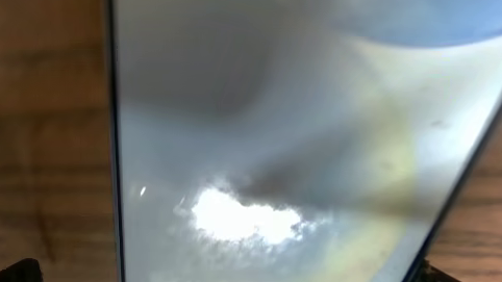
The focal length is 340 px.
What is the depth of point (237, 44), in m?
0.066
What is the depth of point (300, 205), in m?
0.082
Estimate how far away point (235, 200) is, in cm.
8.3
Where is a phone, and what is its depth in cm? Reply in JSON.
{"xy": [302, 127], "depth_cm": 7.3}
